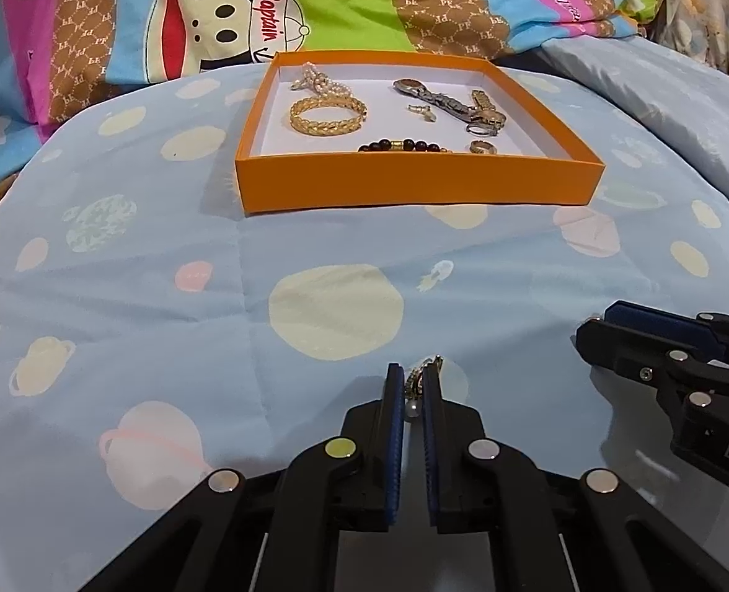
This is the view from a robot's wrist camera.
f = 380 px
(1) What's the distance to pixel (422, 172) from the camera position? Round it.
Solution: 18 cm
(2) What's the camera depth reading for pixel (368, 527)? Round it.
Solution: 7 cm
(3) Is it pixel (131, 393) or pixel (561, 307) that's farther from the camera?
Solution: pixel (561, 307)
(4) How far does pixel (640, 167) lie from the point of view of this shot? Round it.
Solution: 25 cm
(5) For this image, determine the depth of pixel (128, 281). Round it.
Solution: 16 cm
